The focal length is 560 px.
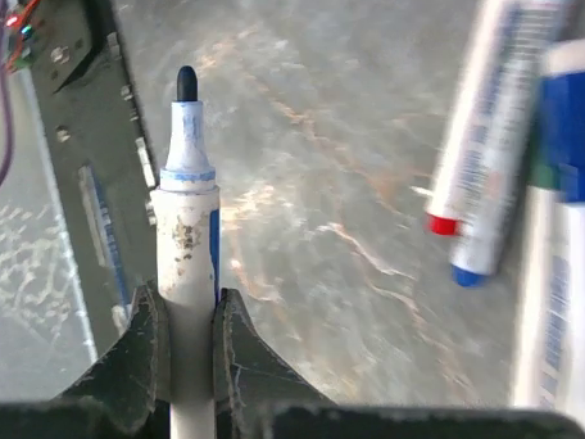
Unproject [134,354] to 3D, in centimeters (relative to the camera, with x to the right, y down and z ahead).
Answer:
(-2.7, 2.3, 9.2)

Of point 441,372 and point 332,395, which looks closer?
point 441,372

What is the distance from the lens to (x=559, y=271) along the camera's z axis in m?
0.169

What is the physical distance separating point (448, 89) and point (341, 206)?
60 millimetres

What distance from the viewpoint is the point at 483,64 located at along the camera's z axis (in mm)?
179

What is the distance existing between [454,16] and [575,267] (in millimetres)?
89

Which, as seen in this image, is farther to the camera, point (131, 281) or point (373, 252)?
point (131, 281)

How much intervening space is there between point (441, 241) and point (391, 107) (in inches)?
2.04

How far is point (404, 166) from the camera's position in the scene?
21.0cm

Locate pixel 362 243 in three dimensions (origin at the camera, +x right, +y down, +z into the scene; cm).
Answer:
(2.7, 1.0, 22.6)

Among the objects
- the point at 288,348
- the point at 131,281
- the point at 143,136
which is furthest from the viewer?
the point at 131,281

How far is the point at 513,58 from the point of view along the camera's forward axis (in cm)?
17.3

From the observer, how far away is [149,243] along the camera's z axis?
323 millimetres

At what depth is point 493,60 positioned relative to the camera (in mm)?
178

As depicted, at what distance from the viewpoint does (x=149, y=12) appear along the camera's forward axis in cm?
30.1

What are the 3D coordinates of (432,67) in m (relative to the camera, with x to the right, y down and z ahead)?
(0.047, -0.052, 0.200)

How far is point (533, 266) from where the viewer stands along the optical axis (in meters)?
0.175

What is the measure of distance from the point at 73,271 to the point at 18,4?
0.676ft

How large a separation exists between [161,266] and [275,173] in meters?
0.130

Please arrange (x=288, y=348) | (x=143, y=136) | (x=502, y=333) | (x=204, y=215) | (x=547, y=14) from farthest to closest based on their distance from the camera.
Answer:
1. (x=143, y=136)
2. (x=288, y=348)
3. (x=502, y=333)
4. (x=547, y=14)
5. (x=204, y=215)

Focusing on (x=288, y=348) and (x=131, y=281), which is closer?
(x=288, y=348)

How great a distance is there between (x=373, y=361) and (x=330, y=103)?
0.343 feet

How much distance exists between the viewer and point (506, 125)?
0.176m
